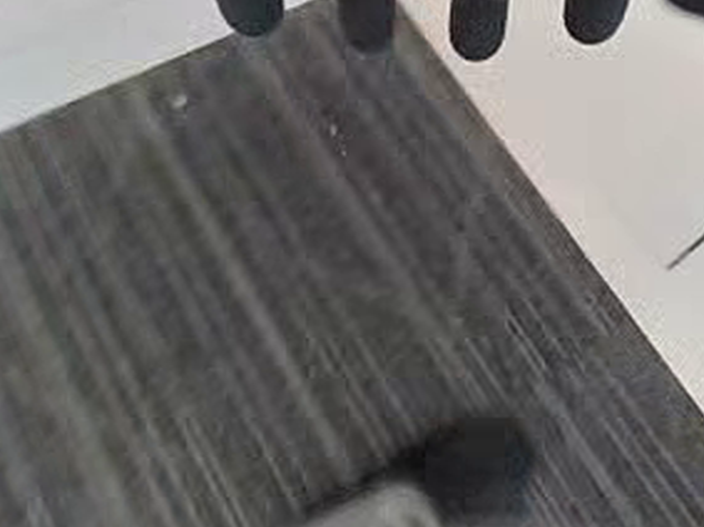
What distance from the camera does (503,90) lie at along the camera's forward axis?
63.8 cm

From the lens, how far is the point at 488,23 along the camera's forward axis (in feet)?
0.521

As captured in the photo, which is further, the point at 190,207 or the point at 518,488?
the point at 190,207

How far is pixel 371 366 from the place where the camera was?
2.079 ft

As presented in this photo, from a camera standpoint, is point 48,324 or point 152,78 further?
point 152,78

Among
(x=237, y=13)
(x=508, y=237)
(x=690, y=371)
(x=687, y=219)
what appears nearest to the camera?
(x=237, y=13)

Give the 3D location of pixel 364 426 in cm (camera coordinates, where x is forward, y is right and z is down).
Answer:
(61.8, 1.2, 12.4)

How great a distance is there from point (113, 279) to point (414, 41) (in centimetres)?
33.9

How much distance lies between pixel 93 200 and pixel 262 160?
5.56 inches

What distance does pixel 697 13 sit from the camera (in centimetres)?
6.9

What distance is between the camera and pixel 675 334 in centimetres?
57.2

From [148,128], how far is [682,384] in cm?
50.7

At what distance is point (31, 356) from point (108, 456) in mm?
101

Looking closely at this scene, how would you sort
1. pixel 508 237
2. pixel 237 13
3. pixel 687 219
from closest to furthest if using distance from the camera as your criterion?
pixel 237 13 → pixel 687 219 → pixel 508 237

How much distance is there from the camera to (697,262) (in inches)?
19.37

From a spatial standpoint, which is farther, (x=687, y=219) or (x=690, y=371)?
(x=690, y=371)

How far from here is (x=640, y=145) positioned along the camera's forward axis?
0.482 metres

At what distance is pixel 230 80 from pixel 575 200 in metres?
0.336

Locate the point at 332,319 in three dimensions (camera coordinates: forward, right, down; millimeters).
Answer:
(649, -14, 44)

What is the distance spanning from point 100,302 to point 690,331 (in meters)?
0.460

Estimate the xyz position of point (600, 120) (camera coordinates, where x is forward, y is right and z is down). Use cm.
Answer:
(51.6, 17.2, -9.9)

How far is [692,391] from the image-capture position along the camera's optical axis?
599 mm

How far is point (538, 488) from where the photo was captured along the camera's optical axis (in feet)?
1.941
